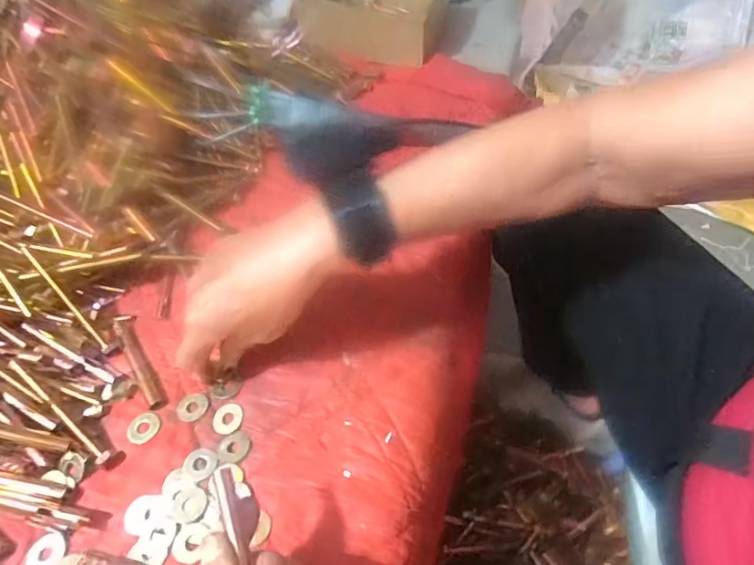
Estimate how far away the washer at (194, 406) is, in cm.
37.3
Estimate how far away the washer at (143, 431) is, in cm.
36.4
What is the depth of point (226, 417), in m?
0.367
